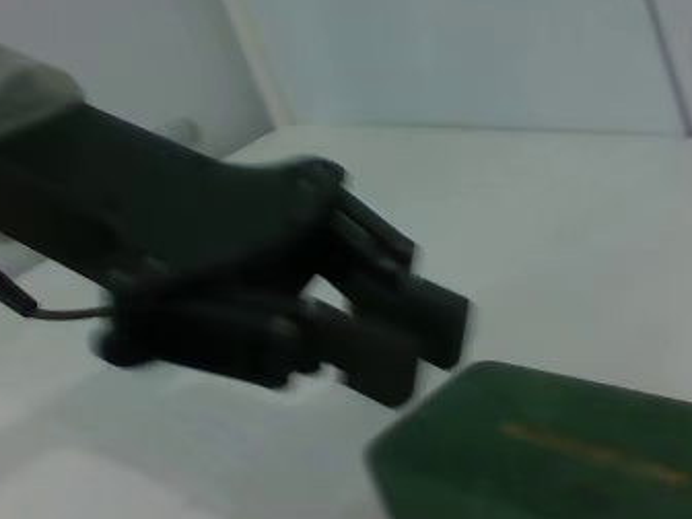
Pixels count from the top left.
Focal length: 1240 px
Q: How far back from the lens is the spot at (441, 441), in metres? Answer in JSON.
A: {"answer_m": 0.465}
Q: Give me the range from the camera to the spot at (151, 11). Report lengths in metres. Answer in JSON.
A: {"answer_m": 1.006}
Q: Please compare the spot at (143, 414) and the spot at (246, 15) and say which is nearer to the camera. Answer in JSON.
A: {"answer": "spot at (143, 414)"}
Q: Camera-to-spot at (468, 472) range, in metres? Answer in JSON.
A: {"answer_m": 0.444}
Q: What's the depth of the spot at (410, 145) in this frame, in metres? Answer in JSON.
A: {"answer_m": 0.892}
